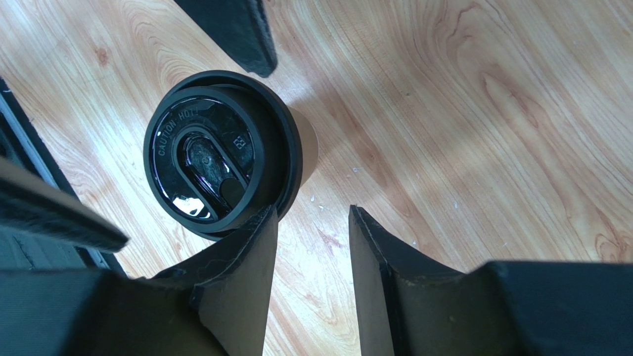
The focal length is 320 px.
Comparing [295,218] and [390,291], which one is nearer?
[390,291]

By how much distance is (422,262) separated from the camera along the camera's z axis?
8.2cm

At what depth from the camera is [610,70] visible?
0.621 ft

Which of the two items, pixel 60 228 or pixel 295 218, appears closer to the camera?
pixel 60 228

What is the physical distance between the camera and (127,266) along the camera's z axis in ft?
1.034

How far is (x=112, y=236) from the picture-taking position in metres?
0.077

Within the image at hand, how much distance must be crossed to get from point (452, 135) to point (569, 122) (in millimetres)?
69

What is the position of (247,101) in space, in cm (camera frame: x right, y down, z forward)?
(-3.0, -3.5, 14.7)

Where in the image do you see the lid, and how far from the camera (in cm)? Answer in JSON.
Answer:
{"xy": [215, 152], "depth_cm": 14.9}

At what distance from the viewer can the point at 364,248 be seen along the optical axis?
0.097 m

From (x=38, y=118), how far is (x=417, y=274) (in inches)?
15.70

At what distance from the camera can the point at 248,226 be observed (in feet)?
0.382

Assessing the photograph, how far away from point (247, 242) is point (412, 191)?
0.528 ft

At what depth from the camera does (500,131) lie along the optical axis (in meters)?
0.209

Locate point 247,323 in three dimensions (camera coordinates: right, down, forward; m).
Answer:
(-0.018, 0.040, 0.088)

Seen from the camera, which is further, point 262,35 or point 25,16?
point 25,16

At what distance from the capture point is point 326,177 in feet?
0.809

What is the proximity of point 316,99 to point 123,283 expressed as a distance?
0.216m
